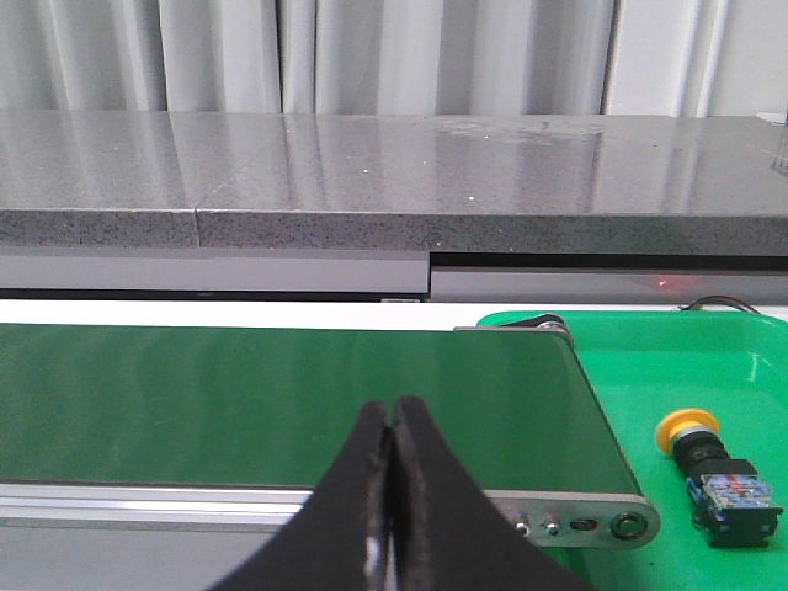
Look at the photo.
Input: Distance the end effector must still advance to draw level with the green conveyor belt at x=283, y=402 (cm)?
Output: approximately 19.3 cm
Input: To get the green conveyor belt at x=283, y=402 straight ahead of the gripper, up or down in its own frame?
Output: down
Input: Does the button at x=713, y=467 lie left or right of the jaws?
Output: right
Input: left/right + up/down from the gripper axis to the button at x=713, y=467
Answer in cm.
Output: right: 17.8 cm, then down: 14.8 cm
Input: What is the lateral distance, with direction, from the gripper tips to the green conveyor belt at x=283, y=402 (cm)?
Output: left: 6.3 cm
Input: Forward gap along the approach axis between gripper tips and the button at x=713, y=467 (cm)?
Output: approximately 19.0 cm
